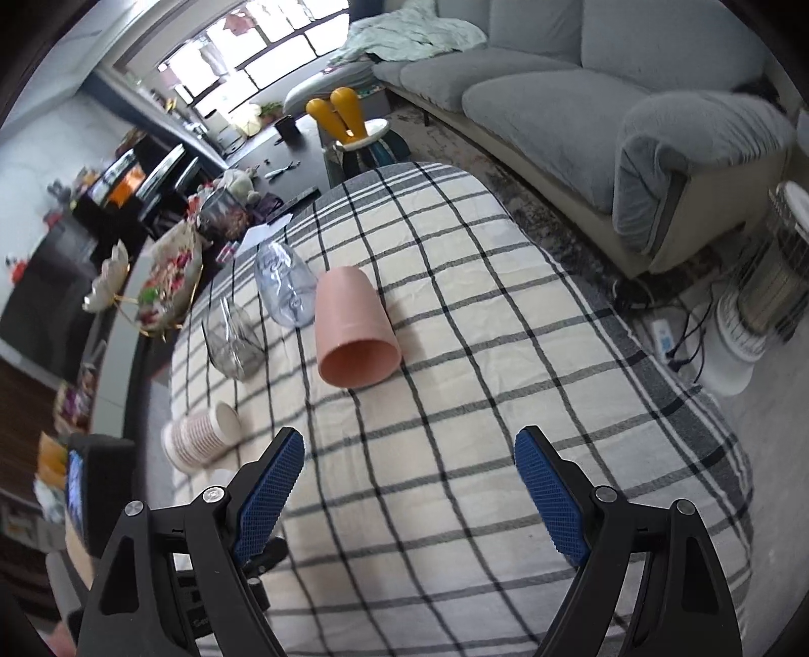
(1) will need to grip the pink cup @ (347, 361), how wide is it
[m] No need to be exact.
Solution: 0.07 metres
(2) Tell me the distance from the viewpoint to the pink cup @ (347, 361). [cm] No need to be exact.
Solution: 29 centimetres
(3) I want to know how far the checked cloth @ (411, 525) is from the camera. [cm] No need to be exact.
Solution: 23 centimetres
